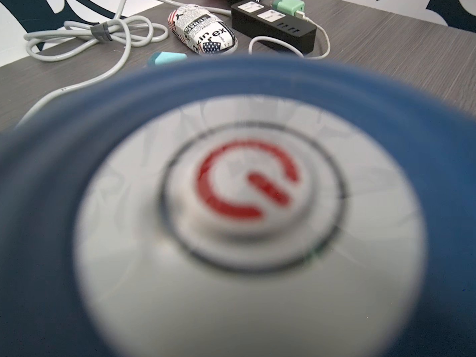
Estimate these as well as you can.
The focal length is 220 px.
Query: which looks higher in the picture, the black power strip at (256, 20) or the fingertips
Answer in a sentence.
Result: In the picture, the black power strip at (256, 20) appears higher than the fingertips.
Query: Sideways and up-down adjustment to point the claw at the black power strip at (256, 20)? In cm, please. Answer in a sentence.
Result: The offset is 2 cm to the right and 15 cm up.
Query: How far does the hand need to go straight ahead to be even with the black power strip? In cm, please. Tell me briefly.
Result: Around 37 cm forward.
